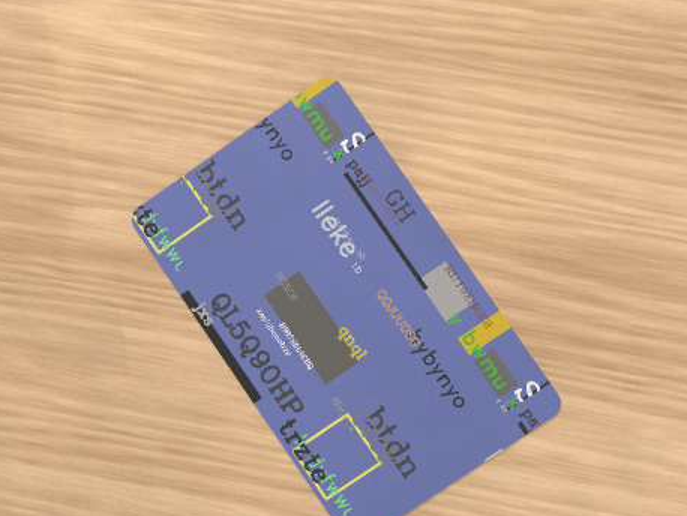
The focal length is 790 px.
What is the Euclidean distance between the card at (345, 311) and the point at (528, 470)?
roughly 5.1 cm

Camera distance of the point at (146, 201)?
roughly 16.8 cm

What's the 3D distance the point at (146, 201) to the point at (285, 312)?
roughly 3.9 cm

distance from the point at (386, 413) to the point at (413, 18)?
roughly 8.4 cm

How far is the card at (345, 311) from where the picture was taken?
roughly 16.8 cm

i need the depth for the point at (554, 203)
roughly 16.9 cm

